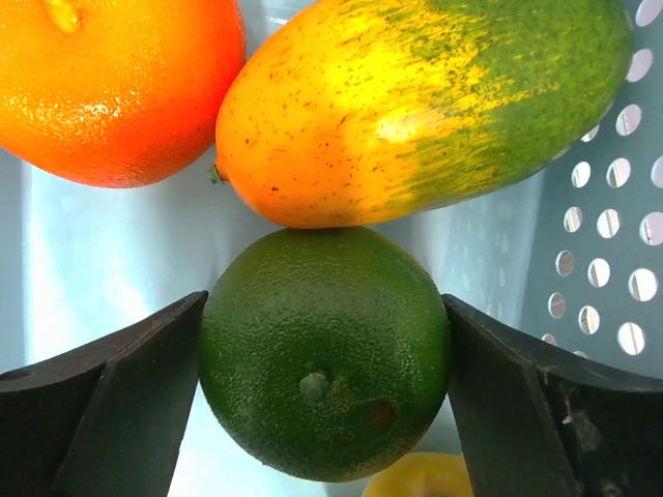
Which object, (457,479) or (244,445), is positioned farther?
(457,479)

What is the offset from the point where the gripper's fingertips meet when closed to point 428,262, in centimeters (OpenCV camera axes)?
(4.1, -1.4, 0.6)

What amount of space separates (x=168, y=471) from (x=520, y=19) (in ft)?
0.48

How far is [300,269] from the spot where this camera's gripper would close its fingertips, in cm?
5.0

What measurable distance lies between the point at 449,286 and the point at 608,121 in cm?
7.4

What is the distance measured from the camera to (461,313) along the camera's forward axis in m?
0.12

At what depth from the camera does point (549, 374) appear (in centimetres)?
7.5

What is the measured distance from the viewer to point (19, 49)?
3.41 inches

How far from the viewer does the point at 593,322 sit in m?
0.12

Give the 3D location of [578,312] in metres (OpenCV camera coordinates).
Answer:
(0.080, 0.019, 0.127)

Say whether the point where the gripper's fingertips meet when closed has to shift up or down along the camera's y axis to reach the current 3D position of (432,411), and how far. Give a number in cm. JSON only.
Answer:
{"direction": "down", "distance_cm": 2.3}

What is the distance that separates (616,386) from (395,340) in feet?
0.15

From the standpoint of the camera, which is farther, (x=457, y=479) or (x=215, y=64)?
(x=457, y=479)

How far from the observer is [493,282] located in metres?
0.16

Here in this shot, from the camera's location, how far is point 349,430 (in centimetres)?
9.3

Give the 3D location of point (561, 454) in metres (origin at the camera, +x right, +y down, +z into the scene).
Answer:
(0.041, 0.035, 0.069)

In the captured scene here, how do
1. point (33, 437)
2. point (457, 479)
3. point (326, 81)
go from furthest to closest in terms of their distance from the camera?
1. point (457, 479)
2. point (326, 81)
3. point (33, 437)

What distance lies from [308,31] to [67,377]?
0.281 ft

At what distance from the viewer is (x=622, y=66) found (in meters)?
0.10

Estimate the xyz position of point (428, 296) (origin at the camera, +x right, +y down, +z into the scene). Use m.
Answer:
(0.027, 0.012, 0.109)

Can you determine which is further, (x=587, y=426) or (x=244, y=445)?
(x=244, y=445)

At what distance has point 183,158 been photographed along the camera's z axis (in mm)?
113

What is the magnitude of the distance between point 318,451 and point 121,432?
43 mm

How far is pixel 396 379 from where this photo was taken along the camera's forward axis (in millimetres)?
95

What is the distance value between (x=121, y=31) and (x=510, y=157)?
93 mm

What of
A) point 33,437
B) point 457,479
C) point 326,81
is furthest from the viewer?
point 457,479

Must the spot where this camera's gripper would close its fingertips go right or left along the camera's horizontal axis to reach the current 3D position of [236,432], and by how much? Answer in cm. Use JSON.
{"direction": "left", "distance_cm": 2.0}
